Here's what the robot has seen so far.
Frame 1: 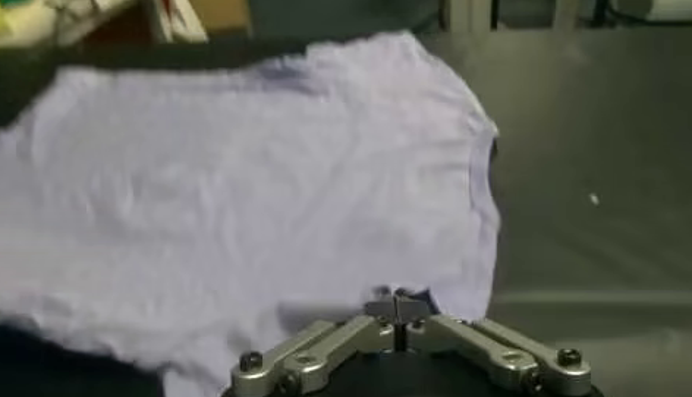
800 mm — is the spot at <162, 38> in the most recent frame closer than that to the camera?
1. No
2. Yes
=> 1
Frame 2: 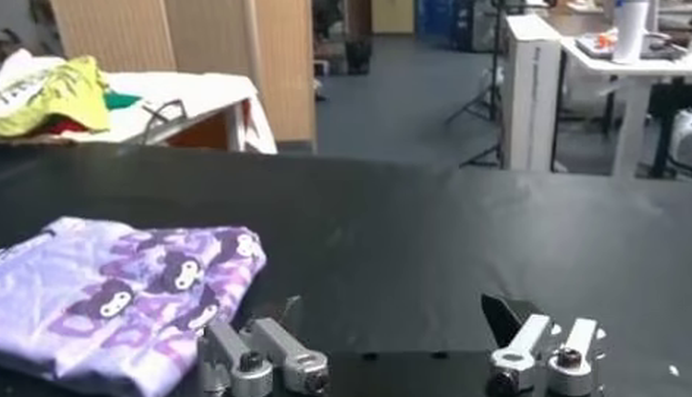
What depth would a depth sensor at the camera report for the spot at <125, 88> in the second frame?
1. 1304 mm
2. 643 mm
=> 1
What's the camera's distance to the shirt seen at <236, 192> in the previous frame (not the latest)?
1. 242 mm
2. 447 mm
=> 2
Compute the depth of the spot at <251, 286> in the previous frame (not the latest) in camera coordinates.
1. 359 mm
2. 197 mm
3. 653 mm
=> 1
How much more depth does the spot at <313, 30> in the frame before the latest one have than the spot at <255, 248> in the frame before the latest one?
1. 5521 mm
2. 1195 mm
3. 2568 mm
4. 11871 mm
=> 3
